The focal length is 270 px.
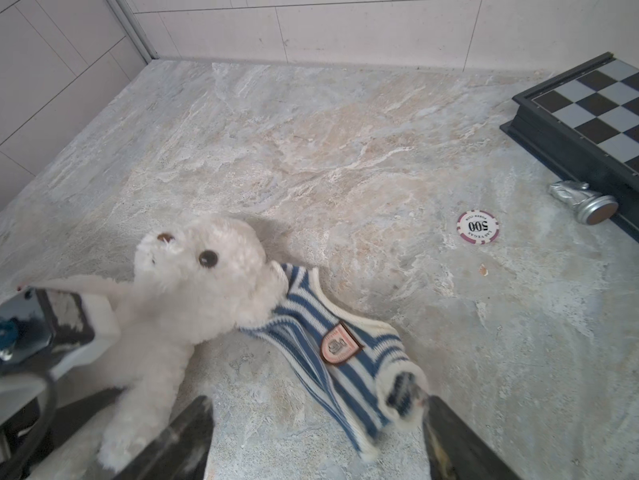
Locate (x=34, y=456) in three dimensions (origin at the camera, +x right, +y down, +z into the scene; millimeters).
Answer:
(-178, 126, 153)

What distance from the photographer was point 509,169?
12.94 inches

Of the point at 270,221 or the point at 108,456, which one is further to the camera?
the point at 270,221

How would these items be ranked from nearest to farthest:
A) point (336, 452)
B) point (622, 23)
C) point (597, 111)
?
1. point (336, 452)
2. point (597, 111)
3. point (622, 23)

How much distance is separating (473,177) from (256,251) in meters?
0.267

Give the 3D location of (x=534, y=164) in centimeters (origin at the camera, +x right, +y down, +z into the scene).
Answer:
(25.0, -8.1, 32.6)

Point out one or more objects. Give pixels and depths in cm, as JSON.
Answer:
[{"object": "teddy bear", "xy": [191, 291], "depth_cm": 23.4}]

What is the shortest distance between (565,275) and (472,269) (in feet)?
0.256

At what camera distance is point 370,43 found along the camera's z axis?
491 millimetres

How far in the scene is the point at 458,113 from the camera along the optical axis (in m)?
0.389

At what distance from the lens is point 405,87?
0.439m

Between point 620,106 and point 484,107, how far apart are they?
129mm

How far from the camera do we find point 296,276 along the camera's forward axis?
292 mm

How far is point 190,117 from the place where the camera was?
515mm

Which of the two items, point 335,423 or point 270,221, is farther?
point 270,221

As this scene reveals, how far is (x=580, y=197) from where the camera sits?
0.276m

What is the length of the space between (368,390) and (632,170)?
304mm

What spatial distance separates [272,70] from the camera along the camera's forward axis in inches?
21.26
